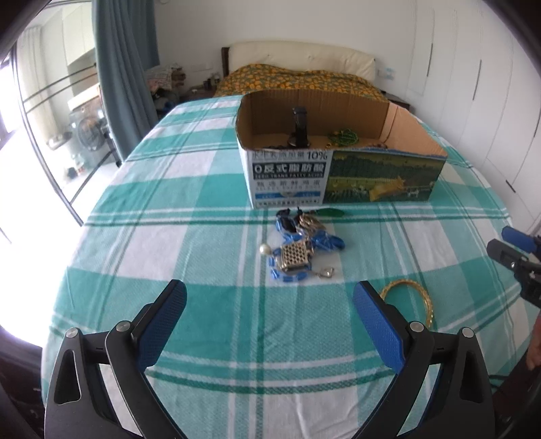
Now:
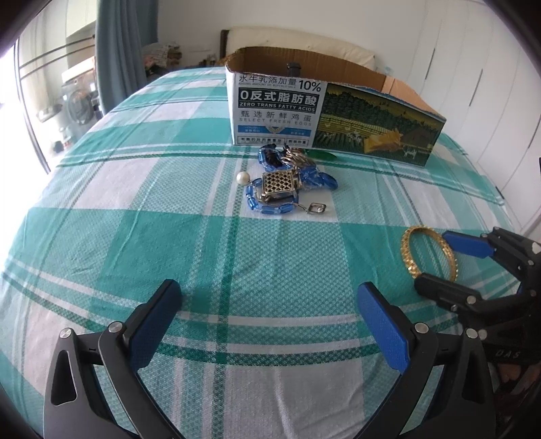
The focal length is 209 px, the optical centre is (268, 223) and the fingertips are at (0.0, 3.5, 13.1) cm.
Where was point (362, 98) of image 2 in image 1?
[366, 157]
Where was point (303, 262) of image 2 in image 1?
[316, 320]
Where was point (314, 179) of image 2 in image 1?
[324, 244]
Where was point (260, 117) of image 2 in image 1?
[274, 186]
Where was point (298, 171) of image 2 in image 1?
[310, 240]
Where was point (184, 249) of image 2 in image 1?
[225, 316]
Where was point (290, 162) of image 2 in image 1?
[303, 230]
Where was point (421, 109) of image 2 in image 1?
[422, 155]
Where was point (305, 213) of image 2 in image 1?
[317, 277]
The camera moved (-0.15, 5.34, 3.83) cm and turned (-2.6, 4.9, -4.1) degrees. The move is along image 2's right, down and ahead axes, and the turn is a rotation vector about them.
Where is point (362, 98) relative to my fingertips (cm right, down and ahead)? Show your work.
In image 1: (366, 157)
Lens distortion: too large to triangulate
Depth ≈ 16.7 cm
Right of the camera ≈ 9.5 cm
Down from the camera ≈ -12.6 cm
Offset = (right, down, depth) − fingertips = (9.5, -12.6, 16.7) − (0.0, 3.5, 13.1) = (9.5, -16.1, 3.6) cm
Between the fingers? no
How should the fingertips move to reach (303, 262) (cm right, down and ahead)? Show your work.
In image 1: (316, 320)
Lens distortion: too large to triangulate
Depth ≈ 13.2 cm
Right of the camera = (x − centre x) × depth ÷ focal length = (303 − 268) × 13.2 ÷ 209 = 2.2 cm
Down from the camera = (y − centre y) × depth ÷ focal length = (262 − 223) × 13.2 ÷ 209 = 2.5 cm
Offset = (right, down, depth) − fingertips = (2.2, 2.5, 13.2) − (0.0, 3.5, 13.1) = (2.2, -1.0, 0.1) cm
Between the fingers? maybe
